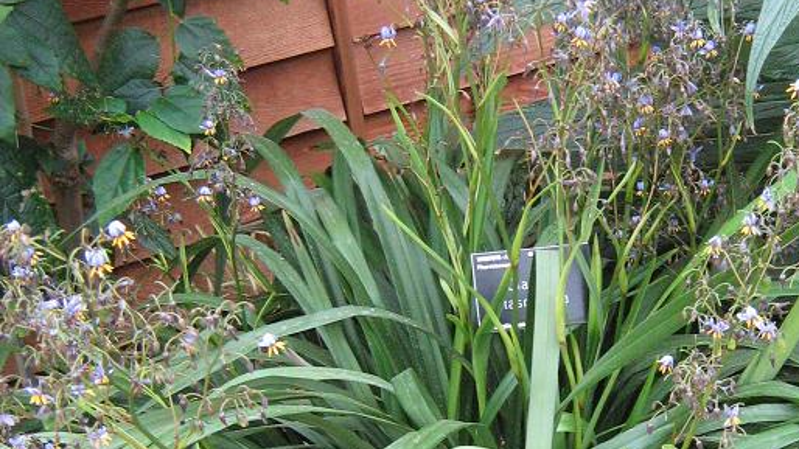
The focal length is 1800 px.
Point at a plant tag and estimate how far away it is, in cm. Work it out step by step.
Pixel: (523, 285)
Edge pixels: (471, 277), (586, 297)
Apparent span = √((586 − 471)² + (297 − 277)²) = 117 px
Physical span ≈ 10.6 cm
Depth = focal length × physical span / apparent span = 1800 × 10.6 / 117 = 163.1 cm
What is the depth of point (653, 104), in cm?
155.9
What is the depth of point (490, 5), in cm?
155.6
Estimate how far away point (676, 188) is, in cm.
165.3
